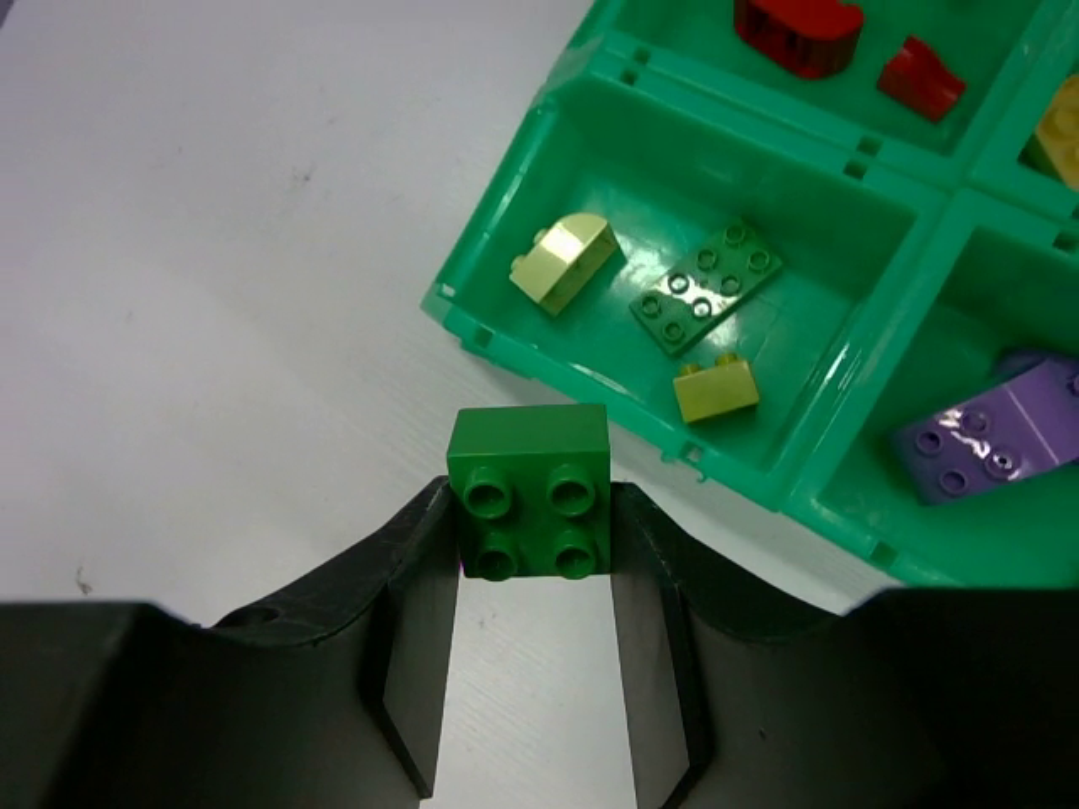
Question: What horizontal direction, left or right, takes the bright green plastic four-compartment tray at (928,248) to the yellow studded plastic brick at (567,253) in this picture? Return JSON.
Answer: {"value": "left"}

Question: From the camera's view, to reach the green brick at (530,467), which way must the bright green plastic four-compartment tray at (928,248) travel horizontally? Return JSON.
Answer: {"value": "left"}

Question: i need to know: does the green brick at (530,467) go farther from the camera or closer to the camera when it's moved to the yellow studded plastic brick at (567,253)? Return JSON.
Answer: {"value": "farther"}

Question: Looking at the gripper camera image, is the green brick at (530,467) wider than 6.5 cm? Return JSON.
Answer: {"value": false}

Question: In terms of width, is the yellow studded plastic brick at (567,253) larger than 10 cm? Return JSON.
Answer: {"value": false}

Question: With the green brick at (530,467) as the destination, does the bright green plastic four-compartment tray at (928,248) travel closer to the camera or farther from the camera? Return JSON.
Answer: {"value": "closer"}

Question: The yellow studded plastic brick at (567,253) remains still. In the picture, must the green brick at (530,467) travel down or up to get to it? Return JSON.
Answer: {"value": "up"}

